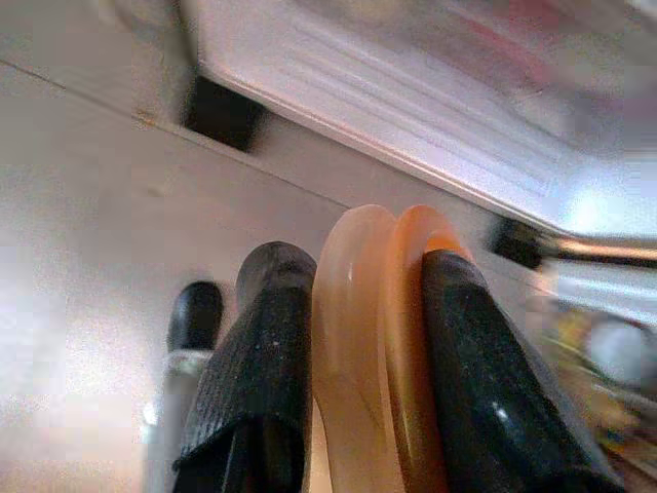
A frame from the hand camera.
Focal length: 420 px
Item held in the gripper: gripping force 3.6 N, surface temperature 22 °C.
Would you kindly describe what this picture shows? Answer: A gripper with black fingertips holds rounded orange and pale peach items pressed together above a pale surface, with a blurry white structure and some colourful clutter in the background.
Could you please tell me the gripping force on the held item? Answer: 3.6 N
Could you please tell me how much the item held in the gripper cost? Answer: The photo can't show its price.
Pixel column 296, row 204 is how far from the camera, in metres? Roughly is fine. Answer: 0.63
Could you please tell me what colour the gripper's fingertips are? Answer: Black
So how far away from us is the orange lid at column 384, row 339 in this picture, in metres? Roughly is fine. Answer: 0.07
